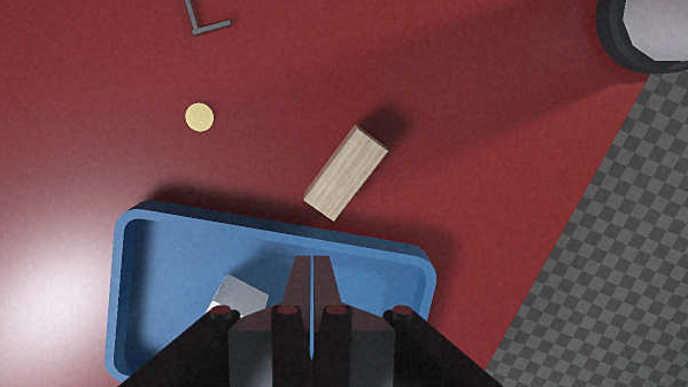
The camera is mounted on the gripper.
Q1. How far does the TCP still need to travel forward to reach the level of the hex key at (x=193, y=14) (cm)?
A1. 20.9 centimetres

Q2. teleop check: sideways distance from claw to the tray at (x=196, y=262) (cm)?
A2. 9.6 centimetres left

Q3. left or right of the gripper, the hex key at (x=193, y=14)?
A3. left

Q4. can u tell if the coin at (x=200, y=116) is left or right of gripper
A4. left

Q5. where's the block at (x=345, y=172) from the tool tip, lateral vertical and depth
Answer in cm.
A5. 2.4 centimetres right; 0.3 centimetres up; 18.6 centimetres forward

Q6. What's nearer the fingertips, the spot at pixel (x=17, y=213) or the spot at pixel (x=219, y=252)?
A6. the spot at pixel (x=219, y=252)

